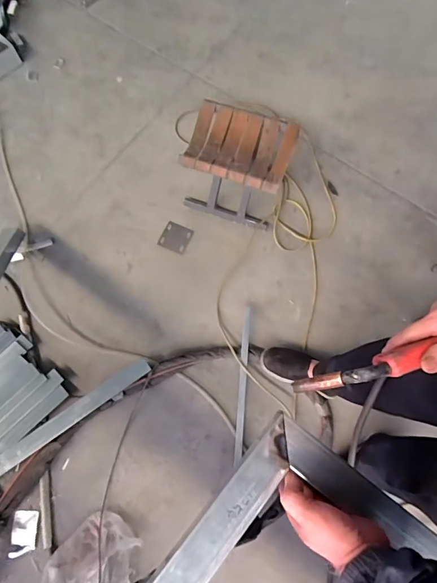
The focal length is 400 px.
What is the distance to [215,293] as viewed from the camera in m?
1.417

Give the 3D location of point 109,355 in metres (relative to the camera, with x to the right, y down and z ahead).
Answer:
(-0.366, 0.213, 1.341)

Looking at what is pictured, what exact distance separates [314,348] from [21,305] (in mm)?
1020

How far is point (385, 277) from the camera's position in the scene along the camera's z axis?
1432 millimetres

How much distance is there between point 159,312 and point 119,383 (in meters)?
0.270

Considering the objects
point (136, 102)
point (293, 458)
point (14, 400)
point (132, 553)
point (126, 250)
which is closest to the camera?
point (293, 458)

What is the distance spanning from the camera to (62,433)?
4.067ft

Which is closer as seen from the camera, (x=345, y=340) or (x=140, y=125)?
(x=345, y=340)

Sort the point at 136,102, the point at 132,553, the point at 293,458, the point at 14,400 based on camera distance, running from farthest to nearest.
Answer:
the point at 136,102 > the point at 14,400 > the point at 132,553 > the point at 293,458

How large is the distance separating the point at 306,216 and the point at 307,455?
1.115m

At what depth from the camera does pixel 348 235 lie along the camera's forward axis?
145.6cm

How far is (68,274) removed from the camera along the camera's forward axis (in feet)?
4.697

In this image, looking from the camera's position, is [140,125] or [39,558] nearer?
[39,558]

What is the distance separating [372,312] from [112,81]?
147.9 cm

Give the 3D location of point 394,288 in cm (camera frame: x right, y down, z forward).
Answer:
(62.2, -1.1, 141.7)

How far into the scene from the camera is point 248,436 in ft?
4.115

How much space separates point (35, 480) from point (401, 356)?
3.900 feet

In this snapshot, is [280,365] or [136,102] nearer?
[280,365]

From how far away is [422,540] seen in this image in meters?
0.480

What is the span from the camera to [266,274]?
1.428 meters

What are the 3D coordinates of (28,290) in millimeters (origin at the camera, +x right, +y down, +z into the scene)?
(-667, -3, 1407)

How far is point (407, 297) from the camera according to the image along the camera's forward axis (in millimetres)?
1404

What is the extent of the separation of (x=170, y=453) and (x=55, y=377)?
442 mm
